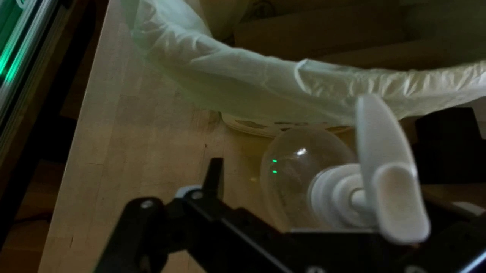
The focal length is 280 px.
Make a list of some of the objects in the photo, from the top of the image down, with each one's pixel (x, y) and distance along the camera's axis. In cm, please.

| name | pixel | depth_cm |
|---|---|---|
| trash bin with white liner | [176, 36] | 14.7 |
| cardboard box | [296, 36] | 27.9 |
| cardboard box | [420, 54] | 22.1 |
| black plastic object | [450, 148] | 32.0 |

